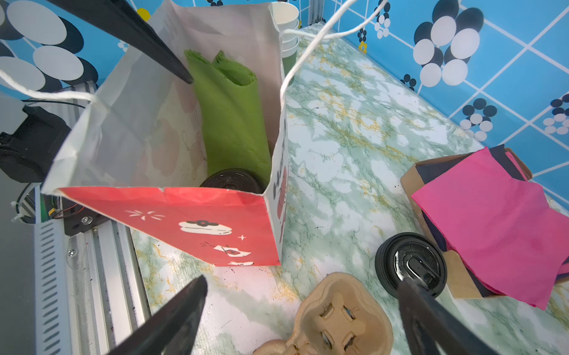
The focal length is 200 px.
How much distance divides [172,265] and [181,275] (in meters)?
0.023

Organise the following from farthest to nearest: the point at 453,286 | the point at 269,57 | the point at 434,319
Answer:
the point at 453,286
the point at 269,57
the point at 434,319

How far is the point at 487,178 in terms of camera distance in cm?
33.2

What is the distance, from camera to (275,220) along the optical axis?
0.541 ft

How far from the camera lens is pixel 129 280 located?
1.136 feet

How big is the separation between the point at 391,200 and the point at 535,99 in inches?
13.25

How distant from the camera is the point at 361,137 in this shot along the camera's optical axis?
45.5 centimetres

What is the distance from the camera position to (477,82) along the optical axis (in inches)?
16.40

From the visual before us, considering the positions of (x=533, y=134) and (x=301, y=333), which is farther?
(x=533, y=134)

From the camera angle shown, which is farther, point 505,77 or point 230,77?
point 505,77

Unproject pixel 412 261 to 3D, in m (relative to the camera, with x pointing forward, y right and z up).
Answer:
(0.276, 0.184, -0.112)

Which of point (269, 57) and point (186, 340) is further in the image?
point (269, 57)

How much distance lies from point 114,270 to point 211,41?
14.31 inches

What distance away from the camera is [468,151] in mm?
422

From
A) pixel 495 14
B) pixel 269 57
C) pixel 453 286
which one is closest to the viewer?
pixel 269 57

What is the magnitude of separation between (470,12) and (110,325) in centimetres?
82.4

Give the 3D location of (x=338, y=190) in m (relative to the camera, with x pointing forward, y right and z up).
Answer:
(0.396, 0.110, -0.024)

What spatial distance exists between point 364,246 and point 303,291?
0.411 feet

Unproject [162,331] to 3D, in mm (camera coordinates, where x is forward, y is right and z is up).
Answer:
(70, -39, -46)

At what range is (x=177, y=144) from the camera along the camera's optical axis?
247mm

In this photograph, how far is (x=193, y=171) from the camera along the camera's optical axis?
0.288 metres

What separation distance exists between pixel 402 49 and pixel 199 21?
0.551 metres

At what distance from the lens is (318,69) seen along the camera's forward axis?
577mm
